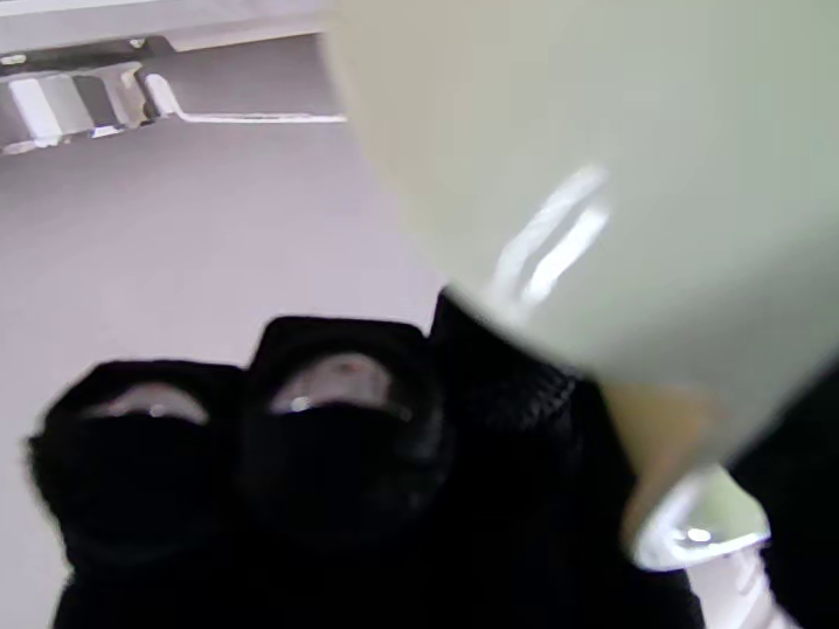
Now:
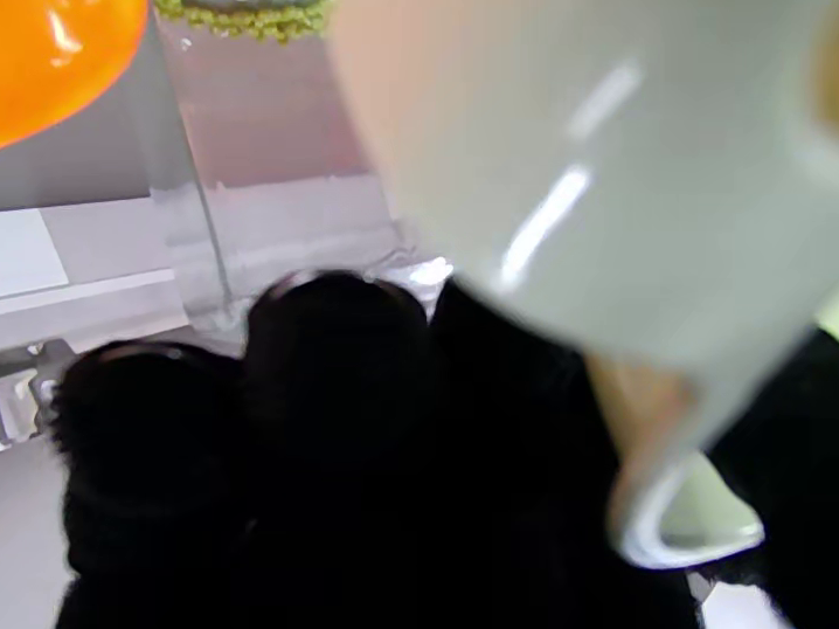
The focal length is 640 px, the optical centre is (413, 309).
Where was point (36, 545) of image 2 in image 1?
[159, 236]
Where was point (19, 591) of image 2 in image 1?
[146, 275]
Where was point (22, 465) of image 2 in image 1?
[138, 161]
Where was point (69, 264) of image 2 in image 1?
out of view
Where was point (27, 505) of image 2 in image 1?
[146, 198]
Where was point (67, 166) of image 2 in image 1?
out of view
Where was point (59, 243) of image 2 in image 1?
out of view
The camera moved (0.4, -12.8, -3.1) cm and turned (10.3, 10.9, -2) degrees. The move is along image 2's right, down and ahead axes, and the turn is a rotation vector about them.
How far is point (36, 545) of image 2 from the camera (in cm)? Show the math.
In image 1: (159, 236)
Lens distortion: small
With the camera's turn undone = (159, 236) rotated by (-10.3, -10.9, 2) degrees = (7, 338)
Disparity in y = 338 - 545 = -207 px
Pixels from centre = 338 - 309 = 29 px
Depth = (focal length * move down - pixels from centre * move ahead) / disparity = (640 * (-12.8) - 29 * (-3.1)) / (-207) = (-8192 - (-89.9)) / (-207) = -8102.1 / (-207) = 39.1 cm
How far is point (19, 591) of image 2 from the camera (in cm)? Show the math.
In image 1: (146, 275)
Lens distortion: small
With the camera's turn undone = (146, 275) rotated by (-10.3, -10.9, 2) degrees = (-14, 381)
Disparity in y = 381 - 591 = -210 px
Pixels from centre = 381 - 309 = 72 px
Depth = (focal length * move down - pixels from centre * move ahead) / disparity = (640 * (-12.8) - 72 * (-3.1)) / (-210) = (-8192 - (-223.2)) / (-210) = -7968.8 / (-210) = 37.9 cm
